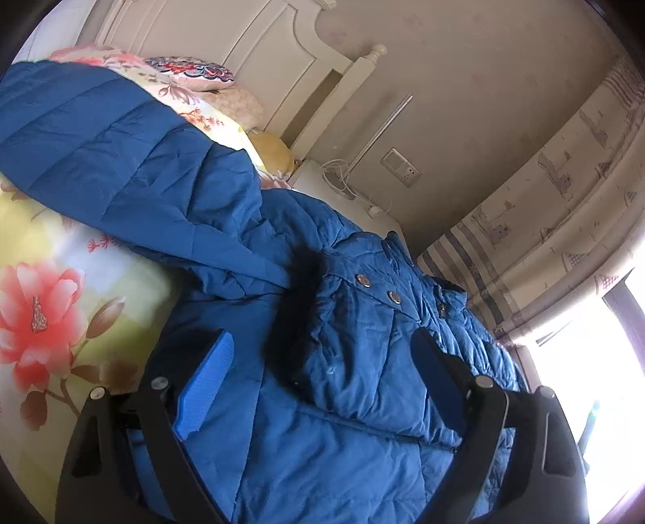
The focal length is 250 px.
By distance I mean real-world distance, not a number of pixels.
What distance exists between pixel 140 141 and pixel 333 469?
262 mm

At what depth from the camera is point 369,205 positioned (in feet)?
3.240

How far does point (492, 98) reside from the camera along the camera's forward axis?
69.1 cm

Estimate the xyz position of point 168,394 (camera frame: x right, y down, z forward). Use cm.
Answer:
(-4.8, 4.0, 6.0)

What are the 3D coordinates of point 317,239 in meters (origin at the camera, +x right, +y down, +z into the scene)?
(-0.004, -0.025, 0.232)

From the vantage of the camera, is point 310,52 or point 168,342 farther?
point 310,52

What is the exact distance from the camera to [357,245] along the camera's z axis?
0.272m

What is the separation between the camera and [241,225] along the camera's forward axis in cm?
17.5

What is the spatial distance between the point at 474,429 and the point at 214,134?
1.112 ft

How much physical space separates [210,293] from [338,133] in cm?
95.4

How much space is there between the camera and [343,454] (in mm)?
111

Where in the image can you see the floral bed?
[47,305]

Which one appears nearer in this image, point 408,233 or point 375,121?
point 375,121

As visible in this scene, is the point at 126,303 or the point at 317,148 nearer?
the point at 126,303

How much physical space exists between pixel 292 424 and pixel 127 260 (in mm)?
138

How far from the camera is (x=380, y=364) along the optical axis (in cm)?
13.2

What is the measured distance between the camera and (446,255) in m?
0.838

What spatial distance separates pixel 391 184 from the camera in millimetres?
1011

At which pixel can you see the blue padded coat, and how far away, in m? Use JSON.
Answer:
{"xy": [354, 362], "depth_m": 0.121}
